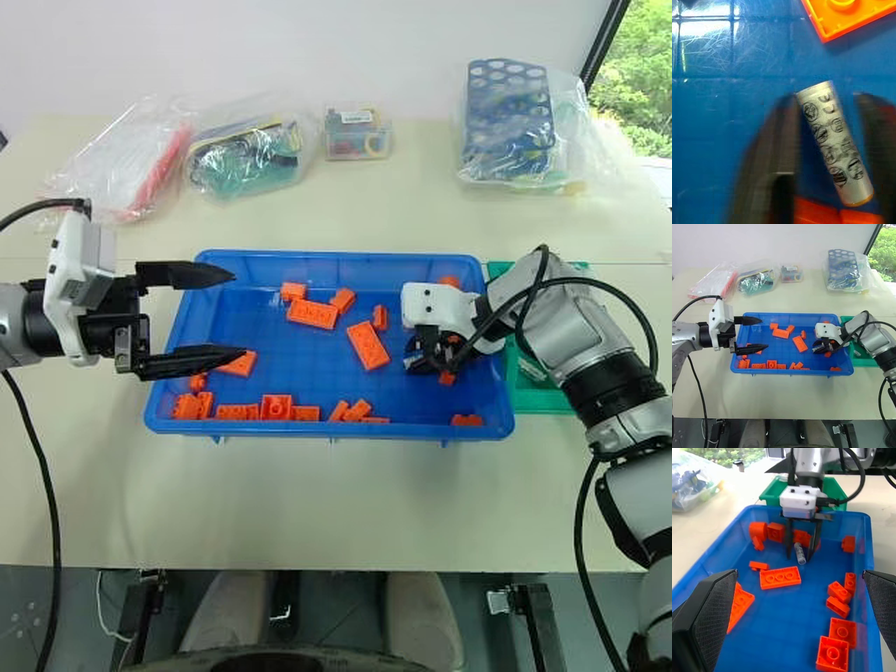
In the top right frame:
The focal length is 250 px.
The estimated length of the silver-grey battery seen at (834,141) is 5.1cm.
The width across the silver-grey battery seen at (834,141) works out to 1.4cm.
